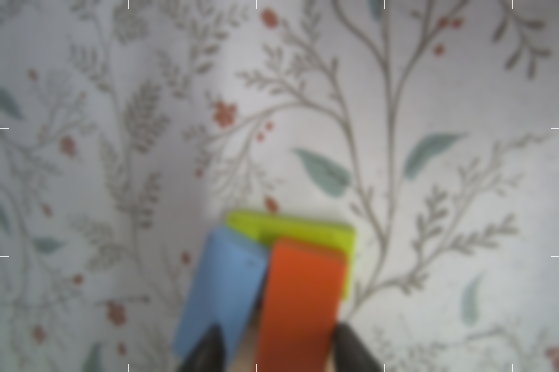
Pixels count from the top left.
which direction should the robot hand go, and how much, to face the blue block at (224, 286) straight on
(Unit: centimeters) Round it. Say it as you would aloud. Left two centimetres, up two centimetres
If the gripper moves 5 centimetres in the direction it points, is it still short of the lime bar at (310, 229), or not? No
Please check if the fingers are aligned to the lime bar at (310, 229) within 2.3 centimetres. No
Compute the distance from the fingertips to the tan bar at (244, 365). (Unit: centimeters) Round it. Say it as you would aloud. Four centimetres
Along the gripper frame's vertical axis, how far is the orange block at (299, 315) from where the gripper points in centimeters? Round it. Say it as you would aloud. Up one centimetre
